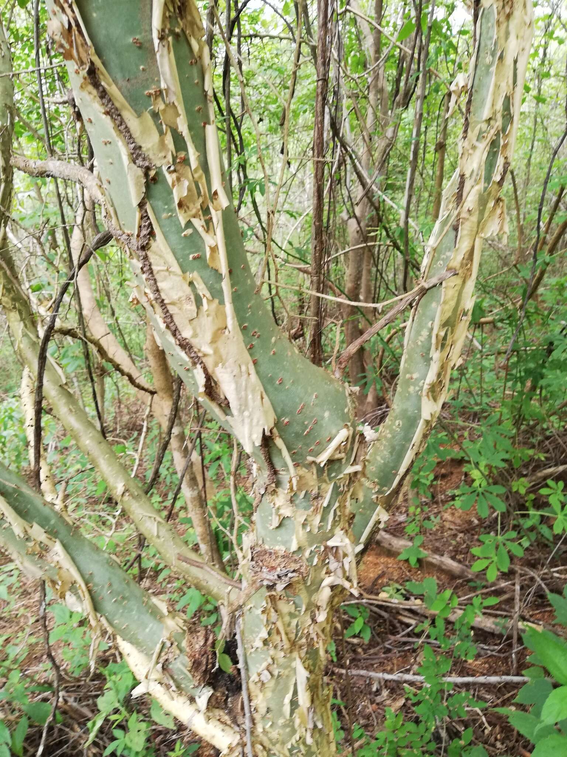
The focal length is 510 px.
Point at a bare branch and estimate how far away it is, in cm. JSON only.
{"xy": [60, 173], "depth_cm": 86.0}
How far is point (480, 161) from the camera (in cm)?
73.9
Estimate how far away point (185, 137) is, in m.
0.62
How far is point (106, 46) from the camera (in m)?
0.57
